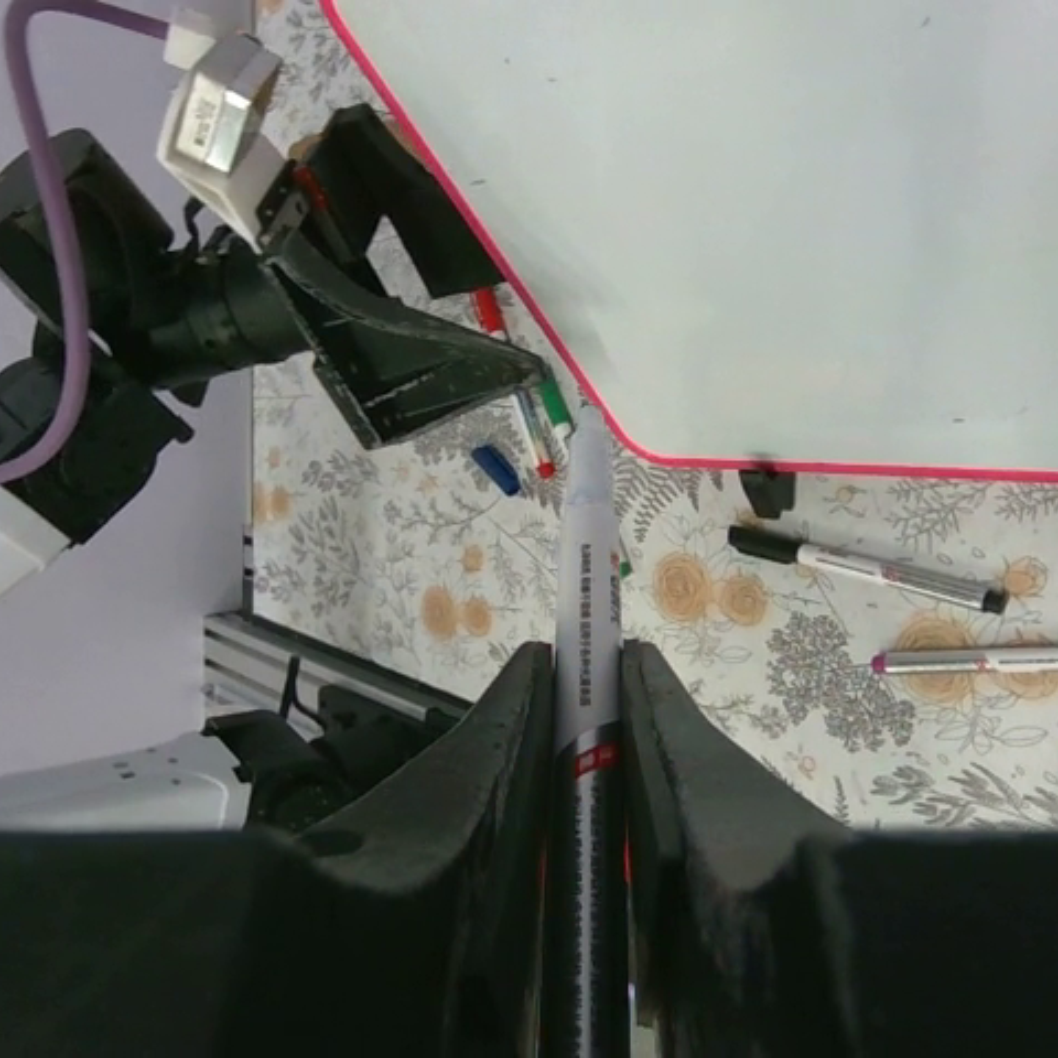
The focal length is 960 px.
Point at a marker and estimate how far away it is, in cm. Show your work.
Position in the image: (750, 541)
Edge pixels: (728, 536), (1004, 602)
Apparent span = √((1004 − 728)² + (602 − 536)²) = 284 px
True span ≈ 14.0 cm
Depth = focal length × true span ÷ apparent span = 960 × 14.0 ÷ 284 = 47.3 cm
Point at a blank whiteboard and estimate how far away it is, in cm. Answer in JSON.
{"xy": [944, 236], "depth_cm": 31.0}
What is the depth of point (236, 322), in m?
0.43
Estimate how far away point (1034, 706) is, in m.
0.41
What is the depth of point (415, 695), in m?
0.70
